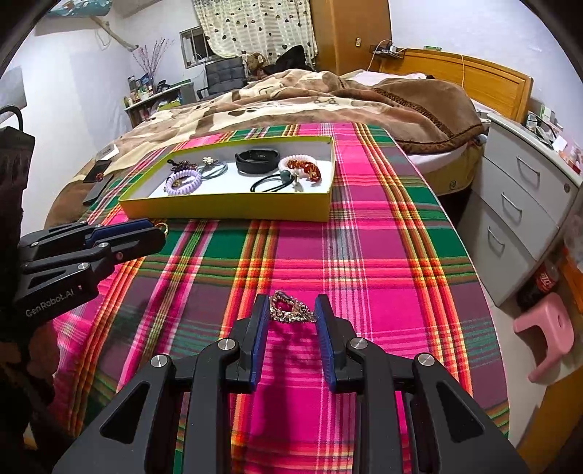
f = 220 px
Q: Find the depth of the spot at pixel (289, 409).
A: 10.4 cm
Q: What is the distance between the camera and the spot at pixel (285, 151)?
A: 31.0 cm
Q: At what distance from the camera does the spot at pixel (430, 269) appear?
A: 16.0 cm
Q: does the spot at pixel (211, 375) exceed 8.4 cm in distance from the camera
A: No
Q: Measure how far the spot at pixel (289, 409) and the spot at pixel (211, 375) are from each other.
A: 7.2 cm
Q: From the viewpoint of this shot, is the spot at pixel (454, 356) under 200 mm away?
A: Yes
